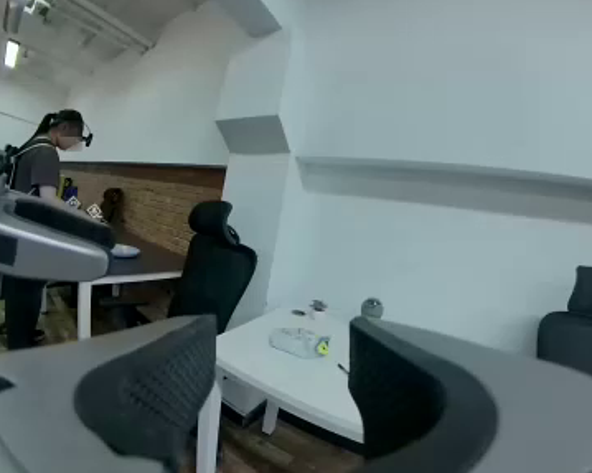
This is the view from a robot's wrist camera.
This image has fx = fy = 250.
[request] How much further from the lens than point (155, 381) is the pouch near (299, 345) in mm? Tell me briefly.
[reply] Just about 675 mm.
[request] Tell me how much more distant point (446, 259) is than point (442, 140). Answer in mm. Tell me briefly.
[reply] Estimated 136 mm.
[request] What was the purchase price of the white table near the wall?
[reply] The purchase price of the table cannot be determined from the photo.
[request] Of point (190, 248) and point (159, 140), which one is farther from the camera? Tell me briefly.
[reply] Point (159, 140), by depth.
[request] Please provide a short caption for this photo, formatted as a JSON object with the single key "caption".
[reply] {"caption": "A wrist-camera view of an office with furniture and a person standing at the left"}
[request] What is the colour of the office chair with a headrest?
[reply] Black
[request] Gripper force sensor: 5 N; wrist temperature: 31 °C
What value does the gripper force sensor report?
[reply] 5 N
